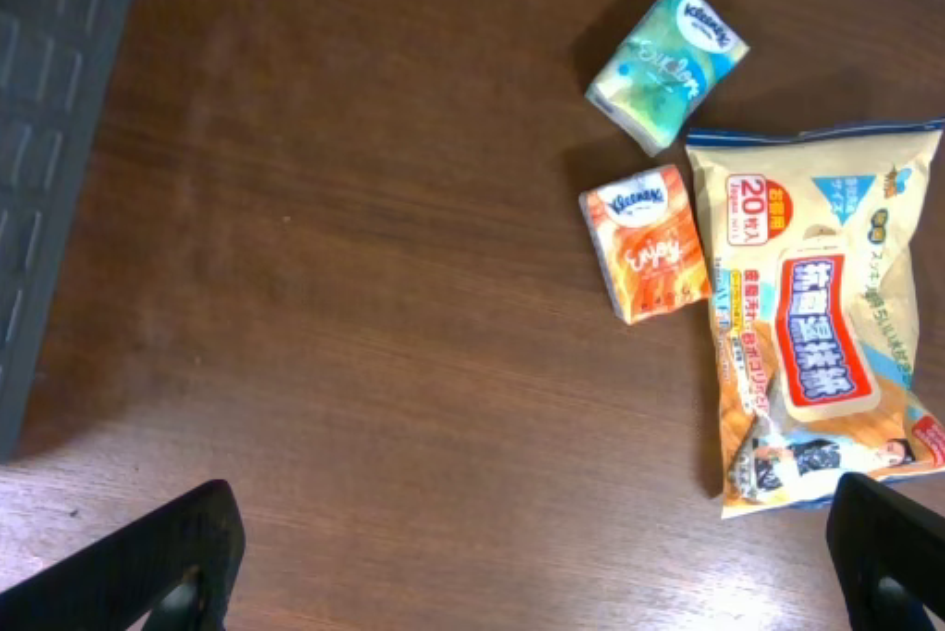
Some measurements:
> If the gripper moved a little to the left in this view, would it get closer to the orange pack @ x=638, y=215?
No.
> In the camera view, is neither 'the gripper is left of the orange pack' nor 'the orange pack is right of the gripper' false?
Yes.
